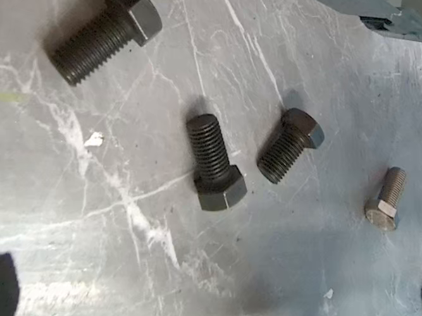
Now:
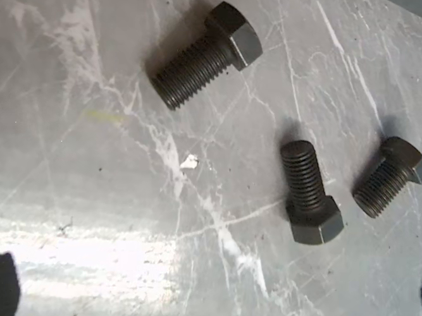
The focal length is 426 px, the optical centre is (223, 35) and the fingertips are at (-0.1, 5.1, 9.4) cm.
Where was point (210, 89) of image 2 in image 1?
[112, 65]
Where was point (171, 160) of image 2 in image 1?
[75, 139]
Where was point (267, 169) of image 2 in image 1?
[174, 144]
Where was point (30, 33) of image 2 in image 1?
out of view
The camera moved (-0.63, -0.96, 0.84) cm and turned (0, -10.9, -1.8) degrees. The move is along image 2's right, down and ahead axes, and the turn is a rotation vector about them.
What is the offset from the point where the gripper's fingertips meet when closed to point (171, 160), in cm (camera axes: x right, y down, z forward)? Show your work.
In image 1: (75, 139)
Lens distortion: small
Without the rotation = (75, 139) rotated by (0, 10.9, 1.8) degrees = (158, 131)
Parallax in y = 131 − 160 = -29 px
Pixels from centre = 131 − 35 = 96 px
Depth = (focal length × move down − pixels from centre × move ahead) ÷ parallax = (426 × (-0.96) − 96 × 0.84) ÷ (-29) = (-408.96 − 80.64) ÷ (-29) = -489.6 ÷ (-29) = 16.9 cm
Right of the camera ≈ -2.1 cm
Down from the camera ≈ 4.6 cm
Offset = (right, down, depth) − fingertips = (-2.1, 4.6, 16.9) − (-0.1, 5.1, 9.4) = (-2.0, -0.5, 7.5) cm
Between the fingers? no
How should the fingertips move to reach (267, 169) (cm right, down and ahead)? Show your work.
In image 1: (174, 144)
Lens distortion: small
Without the rotation = (174, 144) rotated by (0, 10.9, 1.8) degrees = (252, 143)
Parallax in y = 143 − 169 = -26 px
Pixels from centre = 143 − 35 = 108 px
Depth = (focal length × move down − pixels from centre × move ahead) ÷ parallax = (426 × (-0.96) − 108 × 0.84) ÷ (-26) = (-408.96 − 90.72) ÷ (-26) = -499.68 ÷ (-26) = 19.2 cm
Right of the camera ≈ 2.0 cm
Down from the camera ≈ 5.6 cm
Offset = (right, down, depth) − fingertips = (2.0, 5.6, 19.2) − (-0.1, 5.1, 9.4) = (2.1, 0.5, 9.8) cm
Between the fingers? no
